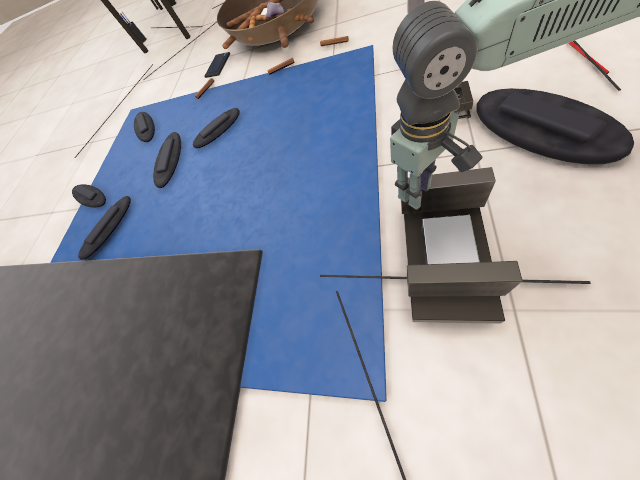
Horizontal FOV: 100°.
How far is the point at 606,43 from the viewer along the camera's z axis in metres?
0.758

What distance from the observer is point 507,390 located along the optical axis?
1.623 ft

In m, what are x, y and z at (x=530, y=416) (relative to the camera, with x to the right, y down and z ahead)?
(0.367, 0.308, 0.471)

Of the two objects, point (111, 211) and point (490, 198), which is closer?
point (490, 198)

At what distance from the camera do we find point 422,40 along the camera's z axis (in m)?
0.259

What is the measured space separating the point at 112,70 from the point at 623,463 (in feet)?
8.646

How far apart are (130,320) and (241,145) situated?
680mm

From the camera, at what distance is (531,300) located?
0.544 meters

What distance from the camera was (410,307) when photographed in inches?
23.77

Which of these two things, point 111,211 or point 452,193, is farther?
point 111,211

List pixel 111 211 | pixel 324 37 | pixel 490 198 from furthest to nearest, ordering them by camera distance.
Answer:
1. pixel 324 37
2. pixel 111 211
3. pixel 490 198

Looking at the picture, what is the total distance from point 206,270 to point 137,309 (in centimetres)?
23.9

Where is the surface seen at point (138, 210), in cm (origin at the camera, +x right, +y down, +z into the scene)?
(-68.3, -11.1, 101.7)

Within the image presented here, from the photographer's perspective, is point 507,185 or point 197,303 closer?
point 507,185

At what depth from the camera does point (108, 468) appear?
0.621 metres

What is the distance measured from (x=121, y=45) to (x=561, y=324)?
2.741 metres

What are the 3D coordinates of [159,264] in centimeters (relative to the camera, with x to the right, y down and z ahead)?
(-50.6, 7.7, 85.3)

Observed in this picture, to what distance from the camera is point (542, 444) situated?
452mm

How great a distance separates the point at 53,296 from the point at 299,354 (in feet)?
3.033

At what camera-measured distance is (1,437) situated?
0.741 meters

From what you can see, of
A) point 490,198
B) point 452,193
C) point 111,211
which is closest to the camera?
point 452,193

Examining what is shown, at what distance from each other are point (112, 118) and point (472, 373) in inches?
74.36

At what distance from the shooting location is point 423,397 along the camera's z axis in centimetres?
52.6
